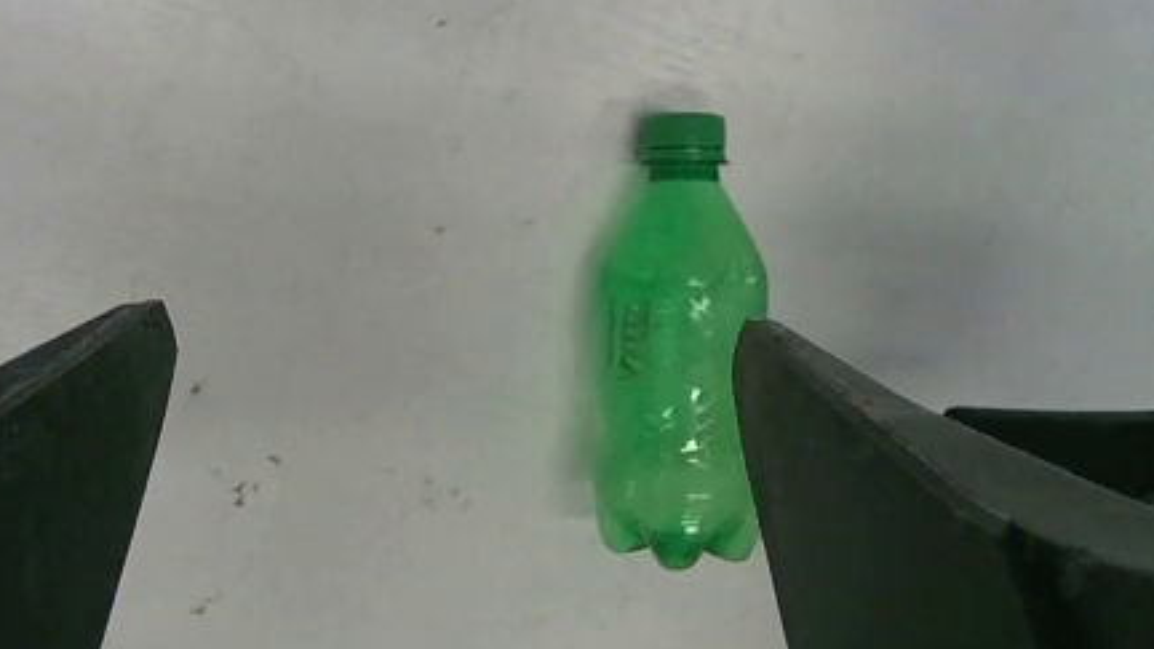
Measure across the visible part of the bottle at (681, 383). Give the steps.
Physical span ≈ 16.1 cm
Endpoints: (681, 113), (681, 567)
Span in pixels = 567 - 113 = 454 px
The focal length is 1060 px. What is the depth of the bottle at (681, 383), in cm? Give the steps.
Distance from the camera = focal length × physical span / span in pixels = 1060 × 16.1 / 454 = 37.6 cm
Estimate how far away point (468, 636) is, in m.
0.411
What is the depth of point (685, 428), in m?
0.359
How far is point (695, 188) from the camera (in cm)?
37.6
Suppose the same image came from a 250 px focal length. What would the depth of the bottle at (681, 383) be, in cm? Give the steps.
Distance from the camera = focal length × physical span / span in pixels = 250 × 16.1 / 454 = 8.9 cm
